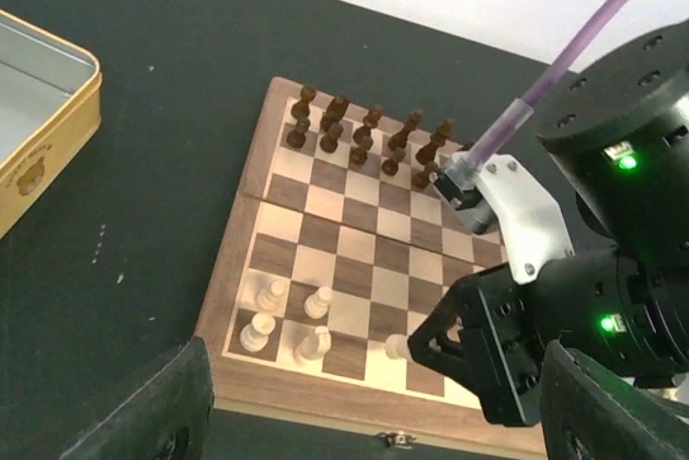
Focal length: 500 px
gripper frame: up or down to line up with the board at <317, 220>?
Down.
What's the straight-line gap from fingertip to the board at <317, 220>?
29.6 centimeters.
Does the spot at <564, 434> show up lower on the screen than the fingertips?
Yes.
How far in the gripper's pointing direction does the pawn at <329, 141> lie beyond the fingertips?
33.5 centimeters.
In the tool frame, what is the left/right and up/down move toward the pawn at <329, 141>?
Left 4.5 centimeters, then down 6.7 centimeters.
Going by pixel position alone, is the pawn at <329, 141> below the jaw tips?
No.
